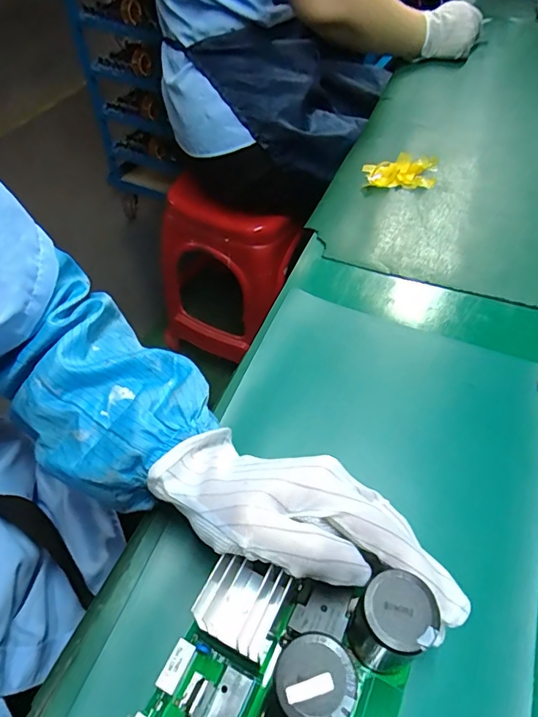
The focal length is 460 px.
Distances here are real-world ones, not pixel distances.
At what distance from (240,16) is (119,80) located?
825 millimetres

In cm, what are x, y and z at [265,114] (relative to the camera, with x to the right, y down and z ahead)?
(-0.5, -39.3, 74.5)

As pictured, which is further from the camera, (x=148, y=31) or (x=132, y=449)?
(x=148, y=31)

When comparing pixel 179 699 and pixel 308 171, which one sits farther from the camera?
pixel 308 171

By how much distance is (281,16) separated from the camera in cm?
71.6

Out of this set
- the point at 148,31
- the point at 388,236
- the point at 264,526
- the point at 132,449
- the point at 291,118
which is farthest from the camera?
the point at 148,31

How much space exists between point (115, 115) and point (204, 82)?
2.907 ft

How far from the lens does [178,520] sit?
0.295 metres

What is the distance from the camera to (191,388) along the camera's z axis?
29.6 cm

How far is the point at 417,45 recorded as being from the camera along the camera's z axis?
2.472 ft

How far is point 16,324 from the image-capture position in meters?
0.300

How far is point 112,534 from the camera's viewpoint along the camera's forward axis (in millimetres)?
410

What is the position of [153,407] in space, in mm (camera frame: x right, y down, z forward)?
(-71, 30, 283)

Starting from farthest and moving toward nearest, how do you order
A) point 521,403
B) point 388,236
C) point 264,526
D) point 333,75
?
1. point 333,75
2. point 388,236
3. point 521,403
4. point 264,526

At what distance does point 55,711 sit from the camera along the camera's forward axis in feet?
0.786

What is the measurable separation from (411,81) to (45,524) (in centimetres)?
83.6

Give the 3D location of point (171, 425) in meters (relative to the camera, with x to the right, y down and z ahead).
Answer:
(-0.058, 0.040, 0.276)

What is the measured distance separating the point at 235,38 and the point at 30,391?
2.321ft

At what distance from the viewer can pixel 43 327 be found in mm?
316

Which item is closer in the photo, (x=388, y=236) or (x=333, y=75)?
(x=388, y=236)

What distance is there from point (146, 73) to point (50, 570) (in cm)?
137.3

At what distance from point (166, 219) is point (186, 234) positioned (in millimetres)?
56

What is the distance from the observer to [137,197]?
1625 millimetres
